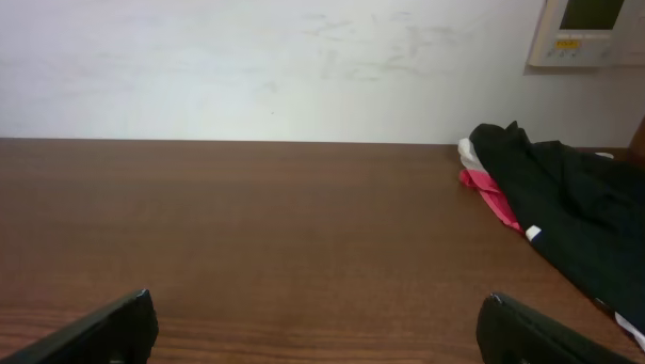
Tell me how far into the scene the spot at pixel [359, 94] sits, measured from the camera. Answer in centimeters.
59.0
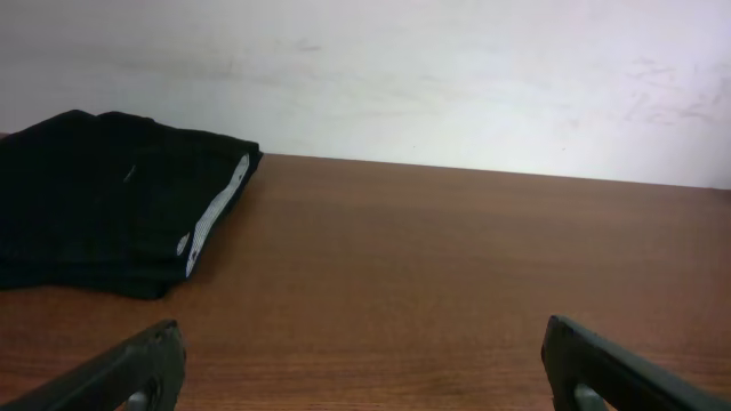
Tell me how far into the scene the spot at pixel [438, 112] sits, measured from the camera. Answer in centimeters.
59.8
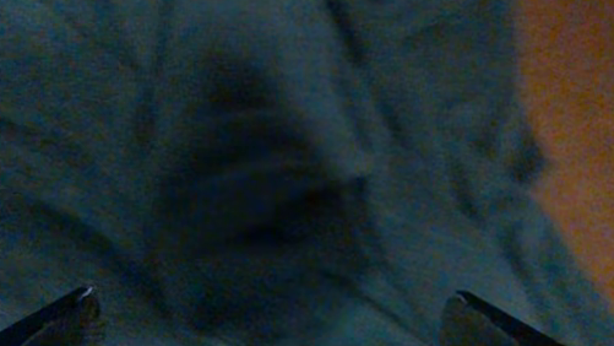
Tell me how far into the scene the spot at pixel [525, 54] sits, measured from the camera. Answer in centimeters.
20.0
